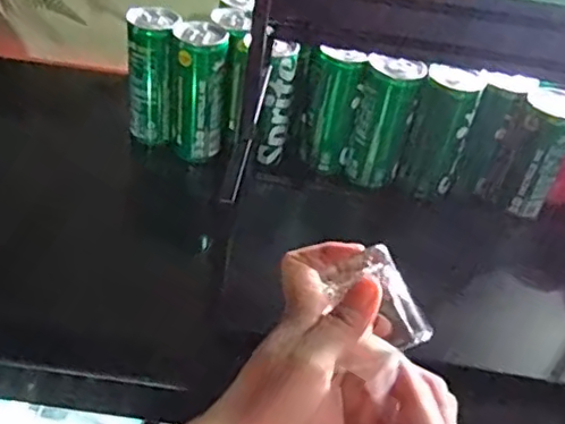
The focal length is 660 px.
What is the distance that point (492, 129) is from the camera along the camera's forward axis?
65.2 cm

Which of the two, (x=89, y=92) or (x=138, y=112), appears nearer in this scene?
(x=138, y=112)

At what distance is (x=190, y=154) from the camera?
0.695 metres

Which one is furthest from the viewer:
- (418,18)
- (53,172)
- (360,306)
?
(53,172)

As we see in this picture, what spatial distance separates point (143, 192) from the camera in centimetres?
80.4

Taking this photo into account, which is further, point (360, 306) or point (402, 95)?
point (402, 95)

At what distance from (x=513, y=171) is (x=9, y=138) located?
554 millimetres

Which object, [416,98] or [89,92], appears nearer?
[416,98]

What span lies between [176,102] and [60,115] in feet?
0.656

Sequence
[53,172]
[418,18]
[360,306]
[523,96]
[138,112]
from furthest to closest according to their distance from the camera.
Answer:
[53,172], [138,112], [523,96], [418,18], [360,306]

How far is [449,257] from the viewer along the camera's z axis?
2.309ft

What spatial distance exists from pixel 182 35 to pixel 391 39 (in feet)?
0.668

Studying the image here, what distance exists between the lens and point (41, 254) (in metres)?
0.808

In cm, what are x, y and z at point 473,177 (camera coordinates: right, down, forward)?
(19.5, -3.5, 68.5)

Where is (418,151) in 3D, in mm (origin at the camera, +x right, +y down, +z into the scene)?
(135, -61, 669)

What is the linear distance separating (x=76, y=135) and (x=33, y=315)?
227mm

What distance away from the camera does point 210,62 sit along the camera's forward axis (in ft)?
2.084

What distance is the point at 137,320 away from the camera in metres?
0.796

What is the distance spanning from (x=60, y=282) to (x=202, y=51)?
366 millimetres

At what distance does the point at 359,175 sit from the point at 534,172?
168mm

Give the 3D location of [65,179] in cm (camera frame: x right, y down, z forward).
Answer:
(-26.9, -4.0, 81.5)

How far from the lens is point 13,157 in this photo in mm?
771

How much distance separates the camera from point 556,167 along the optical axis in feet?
2.077
